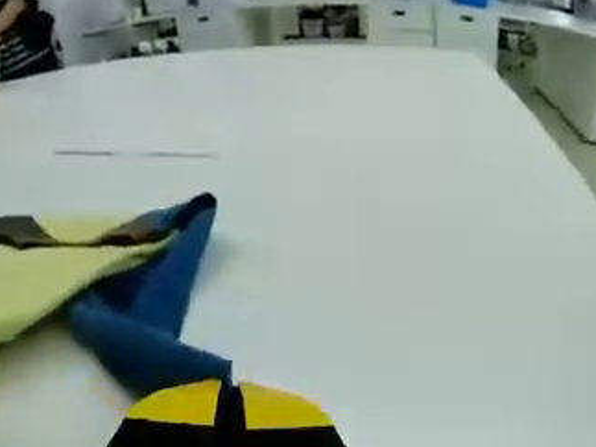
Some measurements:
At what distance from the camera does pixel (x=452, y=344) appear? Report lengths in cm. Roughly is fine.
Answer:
Roughly 25 centimeters.
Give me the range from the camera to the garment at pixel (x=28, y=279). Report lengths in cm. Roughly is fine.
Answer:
Roughly 24 centimeters.
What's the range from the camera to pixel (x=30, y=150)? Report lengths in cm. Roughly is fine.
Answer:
Roughly 54 centimeters.
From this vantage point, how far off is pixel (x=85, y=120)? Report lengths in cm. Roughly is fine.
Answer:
Roughly 63 centimeters.
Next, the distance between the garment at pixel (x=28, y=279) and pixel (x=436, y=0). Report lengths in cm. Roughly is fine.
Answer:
Roughly 241 centimeters.
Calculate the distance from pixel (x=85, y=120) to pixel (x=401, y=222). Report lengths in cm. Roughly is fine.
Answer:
Roughly 59 centimeters.
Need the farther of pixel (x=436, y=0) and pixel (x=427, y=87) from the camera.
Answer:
Pixel (x=436, y=0).
